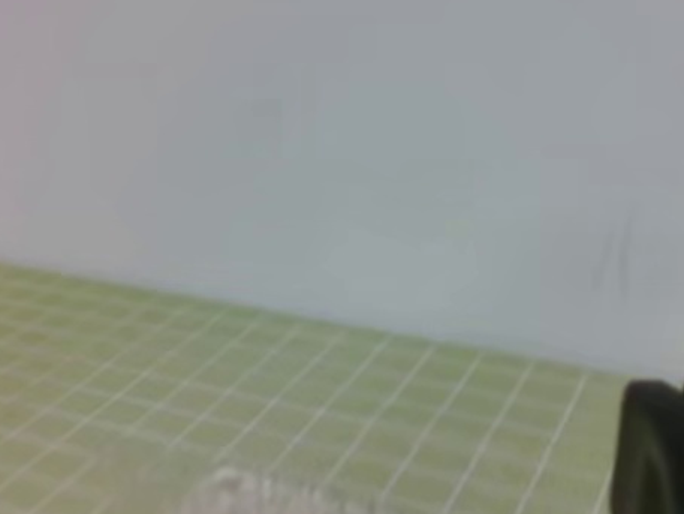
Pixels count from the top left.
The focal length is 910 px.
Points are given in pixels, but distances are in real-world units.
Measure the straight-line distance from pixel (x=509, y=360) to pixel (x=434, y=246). 12.1 cm
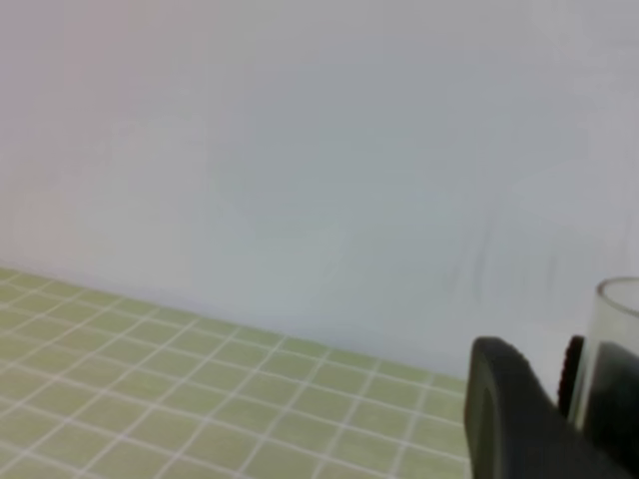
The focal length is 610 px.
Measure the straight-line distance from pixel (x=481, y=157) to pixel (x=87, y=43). 38.0 cm
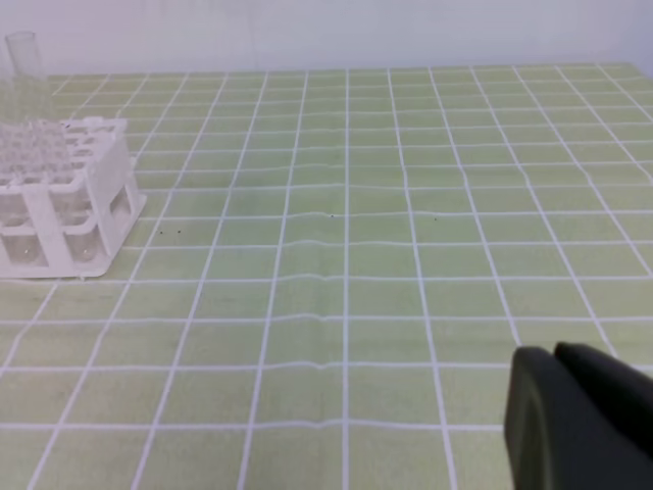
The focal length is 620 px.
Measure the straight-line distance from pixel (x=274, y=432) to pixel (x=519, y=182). 30.4 cm
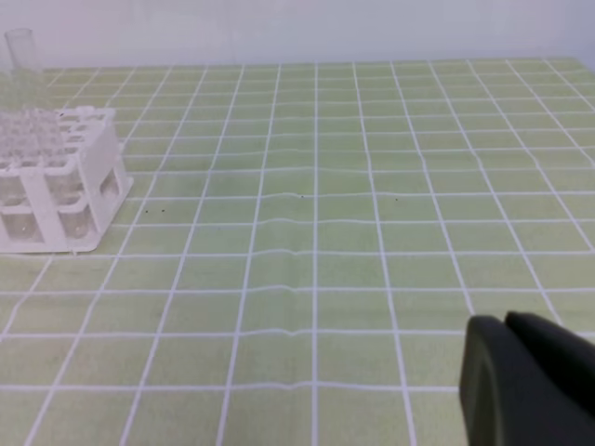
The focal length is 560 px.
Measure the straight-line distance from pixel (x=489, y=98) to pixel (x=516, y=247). 28.2 cm
